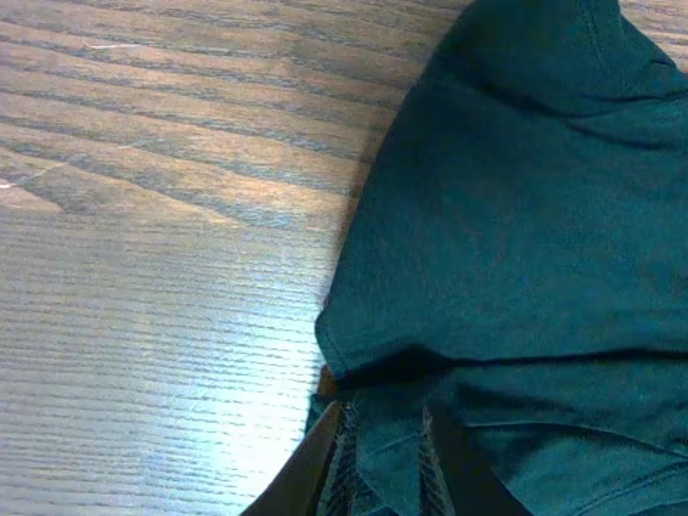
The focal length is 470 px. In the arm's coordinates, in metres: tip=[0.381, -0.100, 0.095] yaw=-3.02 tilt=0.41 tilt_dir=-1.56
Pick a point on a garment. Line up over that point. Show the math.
Garment: at (584, 285)
Going straight down, the gripper lands at: (365, 329)
Offset right in the picture ≈ 0.092 m
Offset up in the picture ≈ 0.019 m
Picture right, in the arm's axes = (cos(yaw), sin(yaw)) = (cos(-3.02), sin(-3.02)) = (-0.993, -0.121)
Picture up, in the arm's axes = (-sin(yaw), cos(yaw)) = (0.121, -0.993)
Move = offset right × picture right + offset up × picture up = 0.092 × (-0.993, -0.121) + 0.019 × (0.121, -0.993) = (-0.089, -0.030) m
New position = tip + move = (0.381, -0.100) + (-0.089, -0.030) = (0.292, -0.130) m
Length of the move = √((-0.089)² + (-0.030)²) = 0.094 m
Lined up before the move (within 0.02 m)? 0.094 ≥ 0.02, so no
